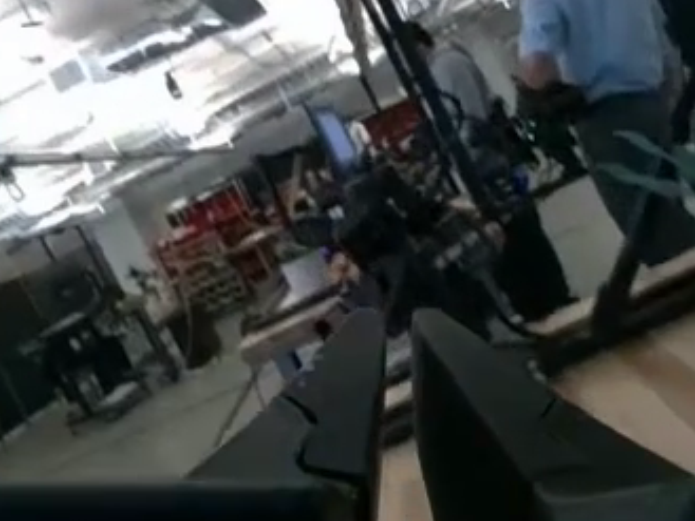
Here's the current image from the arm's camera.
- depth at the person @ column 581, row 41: 2.0 metres
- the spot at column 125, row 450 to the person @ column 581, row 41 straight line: 3.8 metres
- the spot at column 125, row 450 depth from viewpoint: 4.5 metres
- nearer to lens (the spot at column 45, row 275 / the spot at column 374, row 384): the spot at column 374, row 384
